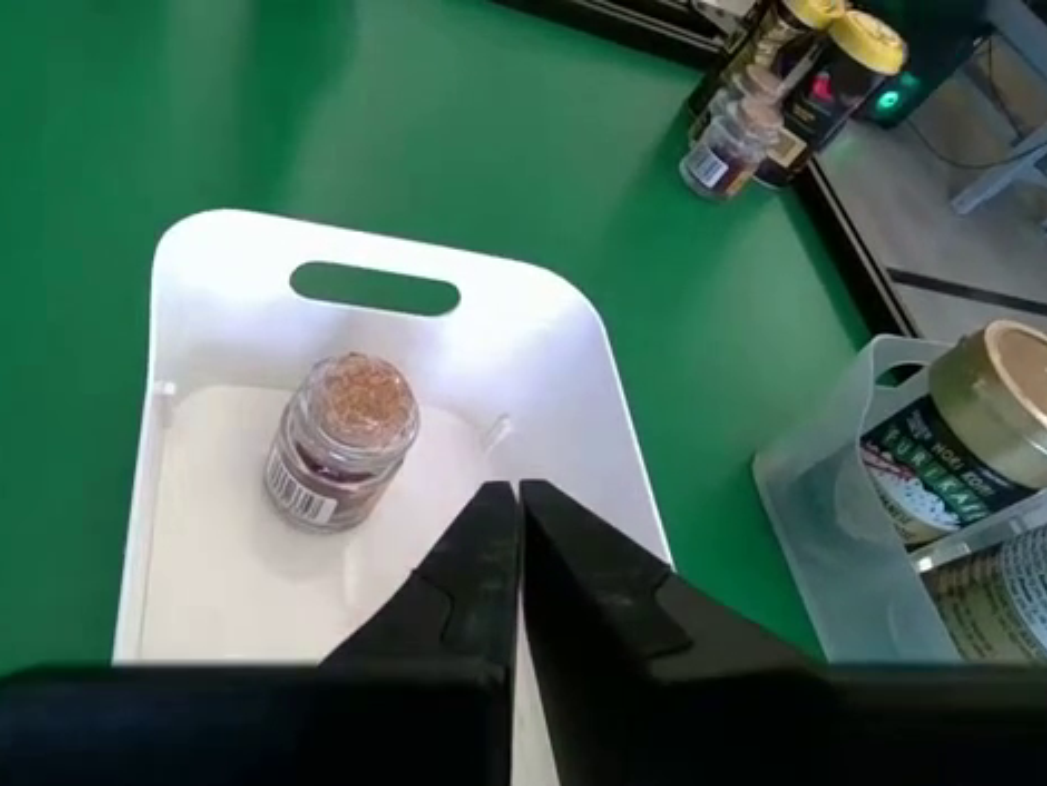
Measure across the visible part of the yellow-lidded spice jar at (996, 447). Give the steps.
Real span ≈ 5.9 cm
Edge pixels: (952, 350), (1021, 500)
Span in the image = √((1021 − 952)² + (500 − 350)²) = 165 px
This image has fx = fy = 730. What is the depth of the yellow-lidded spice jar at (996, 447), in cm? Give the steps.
Depth = focal length × real span / span in the image = 730 × 5.9 / 165 = 26.1 cm
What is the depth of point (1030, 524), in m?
0.28
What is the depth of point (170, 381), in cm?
23.4
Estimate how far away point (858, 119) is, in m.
2.92
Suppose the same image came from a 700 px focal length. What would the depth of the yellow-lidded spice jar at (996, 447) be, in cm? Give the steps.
Depth = focal length × real span / span in the image = 700 × 5.9 / 165 = 25.0 cm
